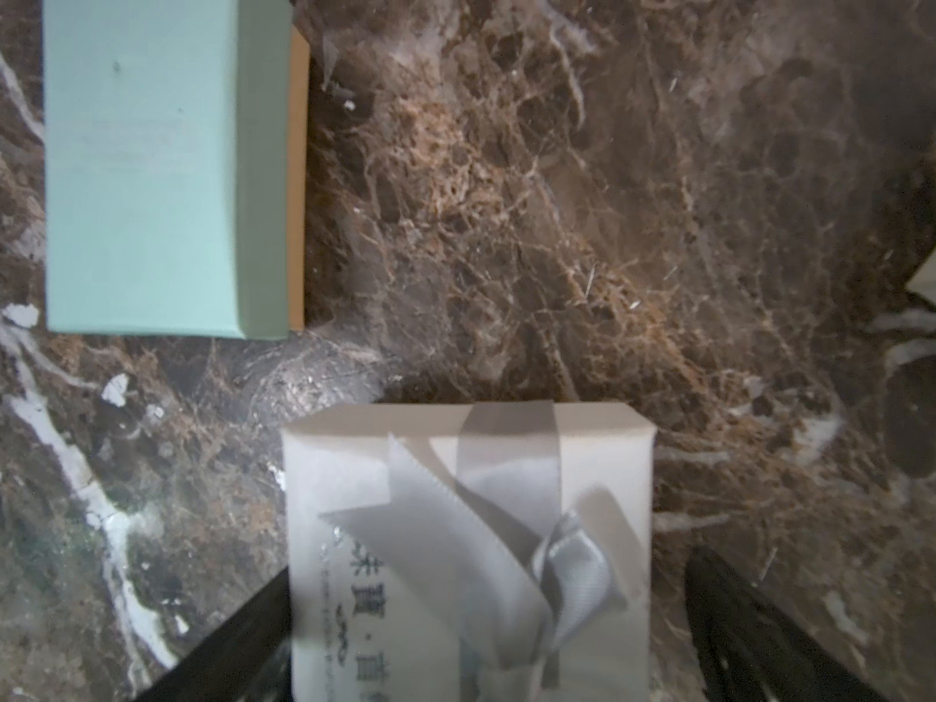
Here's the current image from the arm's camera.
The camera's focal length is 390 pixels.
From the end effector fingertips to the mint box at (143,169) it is 11.9 cm.
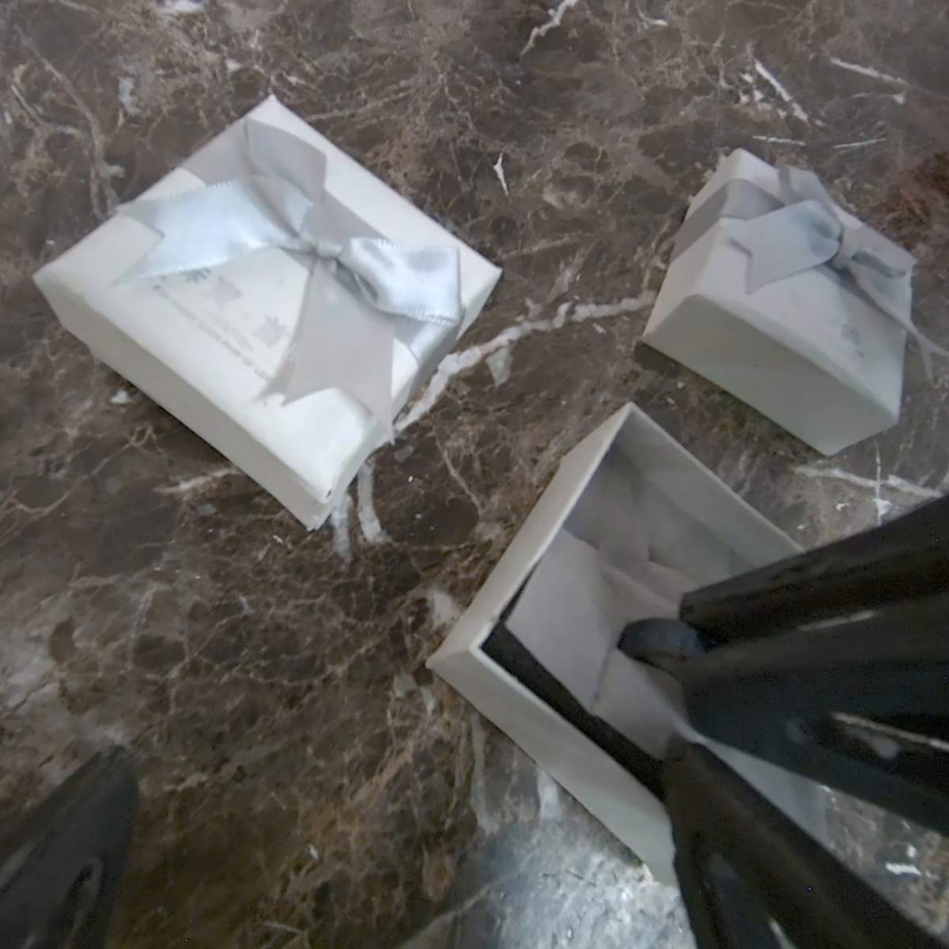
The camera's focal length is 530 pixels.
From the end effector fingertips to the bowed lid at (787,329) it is 16.4 cm.
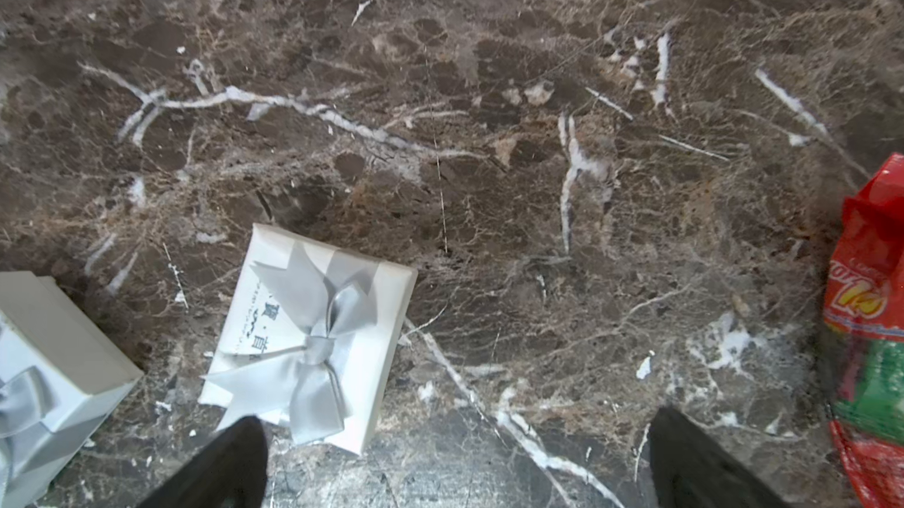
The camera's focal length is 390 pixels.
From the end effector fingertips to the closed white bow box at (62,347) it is 19.4 cm.
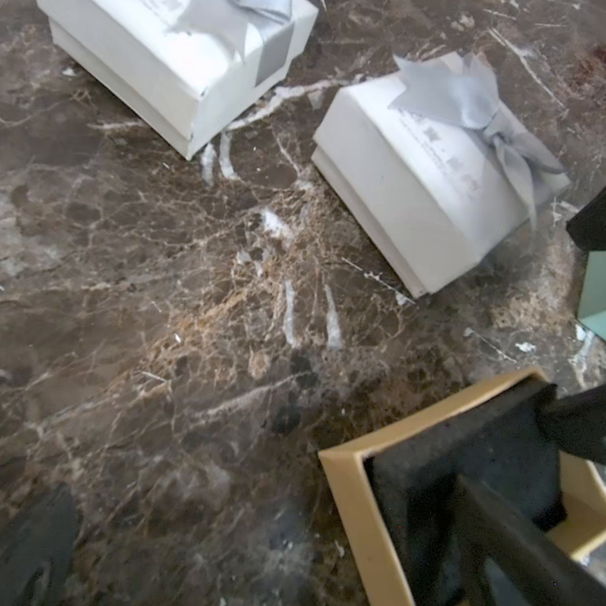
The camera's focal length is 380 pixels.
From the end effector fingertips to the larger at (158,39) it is 13.0 cm.
